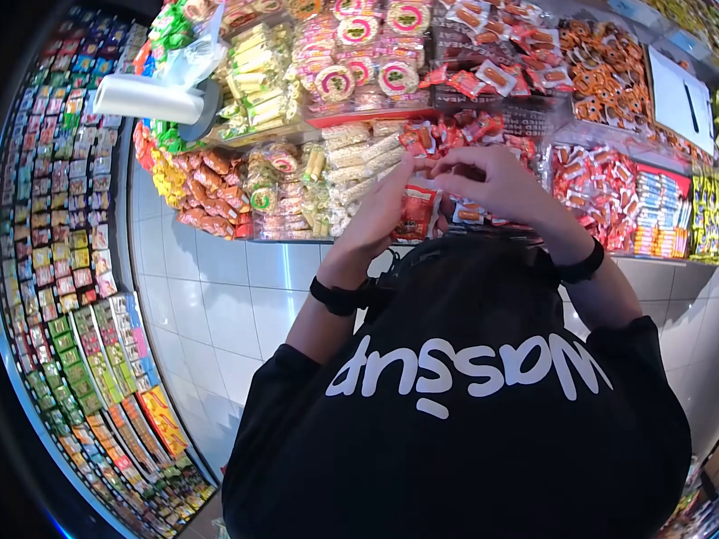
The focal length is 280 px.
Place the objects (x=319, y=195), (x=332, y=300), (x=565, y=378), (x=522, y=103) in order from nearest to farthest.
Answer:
(x=565, y=378) < (x=332, y=300) < (x=522, y=103) < (x=319, y=195)

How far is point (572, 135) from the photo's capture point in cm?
49.7

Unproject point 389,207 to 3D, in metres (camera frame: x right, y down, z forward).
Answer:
(0.031, -0.065, 0.288)

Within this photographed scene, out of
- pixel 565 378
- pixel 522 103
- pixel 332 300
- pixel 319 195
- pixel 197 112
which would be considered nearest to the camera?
pixel 565 378

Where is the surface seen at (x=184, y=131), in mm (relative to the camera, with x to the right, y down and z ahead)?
(-481, -360, 562)

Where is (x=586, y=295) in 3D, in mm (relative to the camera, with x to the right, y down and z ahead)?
(267, 32, 246)

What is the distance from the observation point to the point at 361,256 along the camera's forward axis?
0.32 m

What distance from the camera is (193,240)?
6.418 ft

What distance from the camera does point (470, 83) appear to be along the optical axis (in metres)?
0.38

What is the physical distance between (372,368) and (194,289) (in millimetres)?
2423

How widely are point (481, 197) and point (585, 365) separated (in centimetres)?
19.6

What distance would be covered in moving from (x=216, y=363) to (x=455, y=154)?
2.52 metres

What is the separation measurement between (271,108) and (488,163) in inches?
19.18

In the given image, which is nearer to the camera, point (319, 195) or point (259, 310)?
point (319, 195)

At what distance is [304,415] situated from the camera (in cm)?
22.8

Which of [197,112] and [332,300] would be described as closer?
[332,300]

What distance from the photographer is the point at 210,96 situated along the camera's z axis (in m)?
0.52

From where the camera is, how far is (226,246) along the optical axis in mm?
1885

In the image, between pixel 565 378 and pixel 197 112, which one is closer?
pixel 565 378

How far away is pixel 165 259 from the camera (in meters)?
2.13

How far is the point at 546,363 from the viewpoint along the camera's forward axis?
18.0cm

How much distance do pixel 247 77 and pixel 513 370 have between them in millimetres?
693

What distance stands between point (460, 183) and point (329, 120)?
1.394ft
